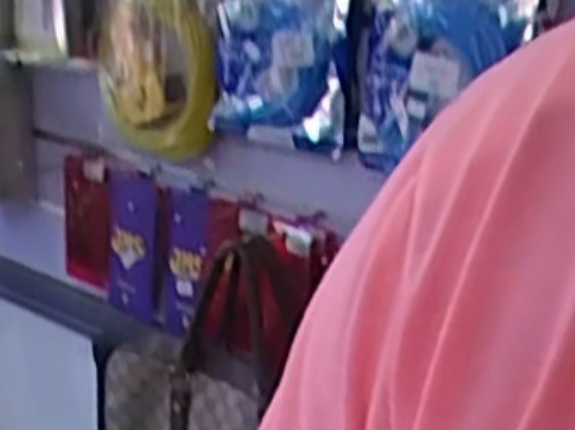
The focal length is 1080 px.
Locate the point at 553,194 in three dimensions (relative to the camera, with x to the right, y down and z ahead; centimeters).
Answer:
(5.4, -0.4, 22.1)

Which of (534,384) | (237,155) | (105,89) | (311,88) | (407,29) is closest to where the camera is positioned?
(534,384)

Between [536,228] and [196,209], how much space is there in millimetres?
1006

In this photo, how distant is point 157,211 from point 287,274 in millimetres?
225

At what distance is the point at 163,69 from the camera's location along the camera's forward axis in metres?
1.235

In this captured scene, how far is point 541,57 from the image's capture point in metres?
0.251

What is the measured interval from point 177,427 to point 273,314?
0.173m

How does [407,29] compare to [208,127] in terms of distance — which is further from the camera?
[208,127]

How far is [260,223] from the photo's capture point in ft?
3.716

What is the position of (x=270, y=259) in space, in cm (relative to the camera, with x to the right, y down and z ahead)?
(-1.7, 4.5, 110.0)

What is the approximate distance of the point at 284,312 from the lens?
43.72 inches

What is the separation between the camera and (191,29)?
1.194 metres

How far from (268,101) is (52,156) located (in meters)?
0.323

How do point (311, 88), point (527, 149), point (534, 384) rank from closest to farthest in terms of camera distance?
point (534, 384) < point (527, 149) < point (311, 88)

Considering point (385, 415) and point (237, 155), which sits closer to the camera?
point (385, 415)

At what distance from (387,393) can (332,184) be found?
86.5cm

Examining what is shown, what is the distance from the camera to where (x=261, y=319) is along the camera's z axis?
3.655 feet

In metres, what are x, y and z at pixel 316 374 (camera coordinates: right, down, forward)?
(0.007, 0.039, 0.267)

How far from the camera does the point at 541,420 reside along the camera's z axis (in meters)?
0.203

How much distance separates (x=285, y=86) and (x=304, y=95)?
3.0 centimetres

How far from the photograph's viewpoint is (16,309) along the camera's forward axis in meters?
1.510

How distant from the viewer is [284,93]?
108.4 cm

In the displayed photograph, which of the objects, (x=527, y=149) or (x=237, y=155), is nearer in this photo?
(x=527, y=149)
